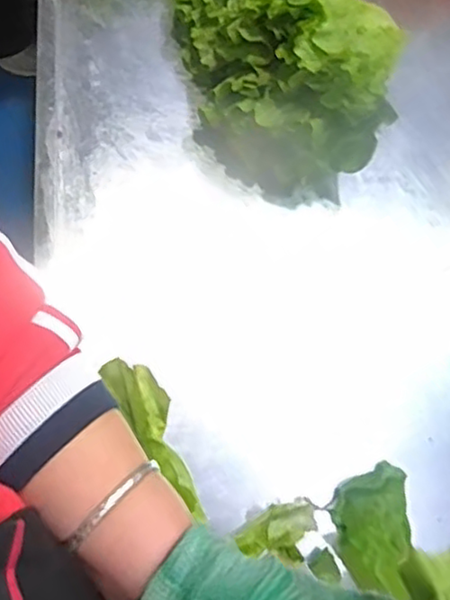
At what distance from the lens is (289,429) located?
0.543m

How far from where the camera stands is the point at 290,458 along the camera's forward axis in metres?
0.532

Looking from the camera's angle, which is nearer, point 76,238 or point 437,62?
point 76,238

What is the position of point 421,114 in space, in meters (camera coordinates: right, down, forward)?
(0.195, -0.188, 0.633)

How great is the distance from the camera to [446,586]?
267mm

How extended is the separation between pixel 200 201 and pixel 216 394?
0.549ft

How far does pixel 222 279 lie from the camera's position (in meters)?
0.573

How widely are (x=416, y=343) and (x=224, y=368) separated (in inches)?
6.30

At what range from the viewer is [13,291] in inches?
12.17

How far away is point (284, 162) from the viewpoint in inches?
21.64

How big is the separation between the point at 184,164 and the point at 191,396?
0.675 feet

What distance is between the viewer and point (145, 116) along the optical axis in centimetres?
58.5

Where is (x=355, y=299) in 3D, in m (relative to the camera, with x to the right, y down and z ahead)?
(0.110, -0.006, 0.578)

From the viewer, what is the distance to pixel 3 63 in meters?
1.536

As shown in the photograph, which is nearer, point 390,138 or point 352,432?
point 352,432

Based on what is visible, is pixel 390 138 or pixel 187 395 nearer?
pixel 187 395

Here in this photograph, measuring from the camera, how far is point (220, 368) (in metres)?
0.555

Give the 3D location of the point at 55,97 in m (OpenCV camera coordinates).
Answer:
(-0.163, -0.193, 0.565)

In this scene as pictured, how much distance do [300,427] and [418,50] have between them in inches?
16.02

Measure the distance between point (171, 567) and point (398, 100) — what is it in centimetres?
49.7

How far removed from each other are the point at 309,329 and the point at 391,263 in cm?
9.5
